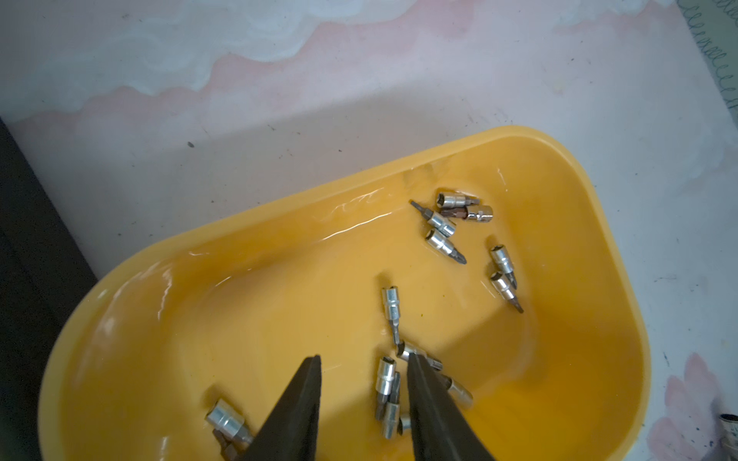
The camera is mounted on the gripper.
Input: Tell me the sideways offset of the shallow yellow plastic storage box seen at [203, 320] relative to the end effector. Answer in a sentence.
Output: Laterally, the shallow yellow plastic storage box seen at [203, 320] lies away from the gripper tips by 0.087 meters left.
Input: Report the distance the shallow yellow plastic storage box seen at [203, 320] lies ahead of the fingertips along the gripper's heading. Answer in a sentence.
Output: Moving straight along its axis, the tool tip reaches the level of the shallow yellow plastic storage box seen at [203, 320] after 0.041 meters.
